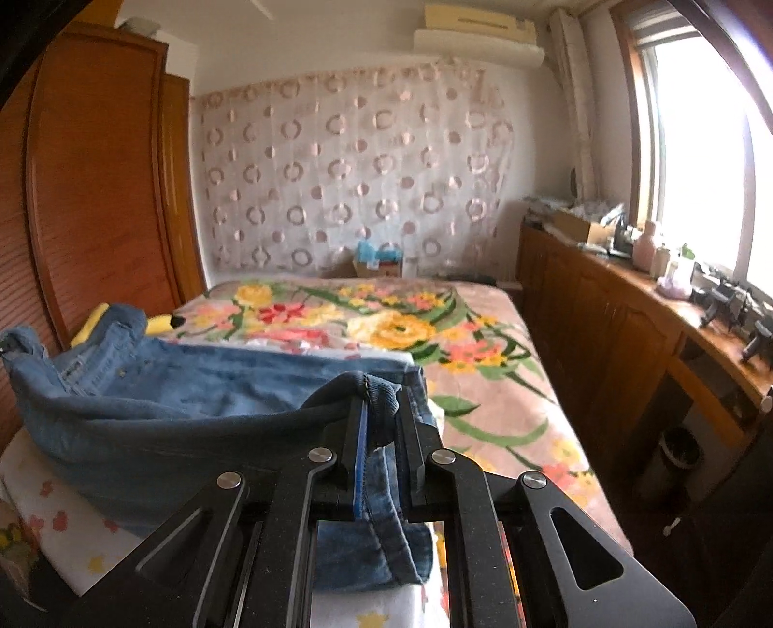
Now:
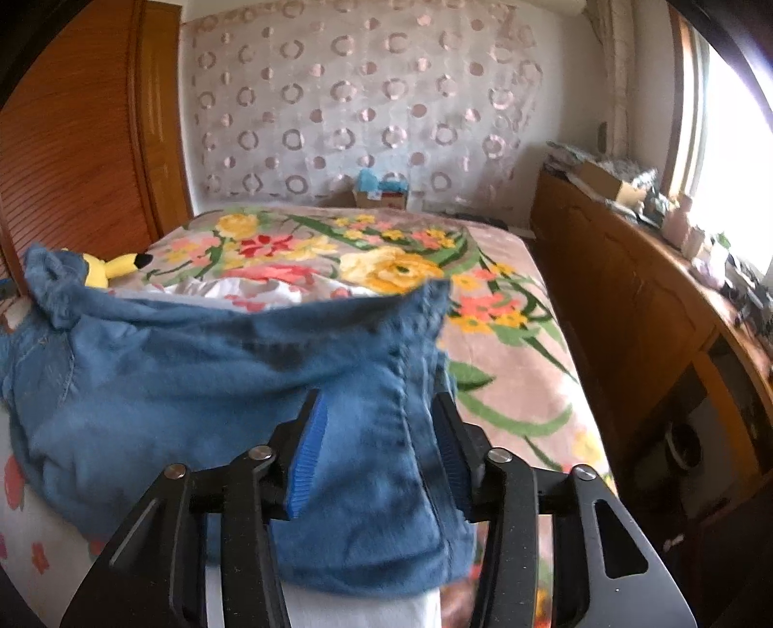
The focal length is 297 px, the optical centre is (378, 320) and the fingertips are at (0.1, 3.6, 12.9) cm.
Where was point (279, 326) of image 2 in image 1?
[316, 363]
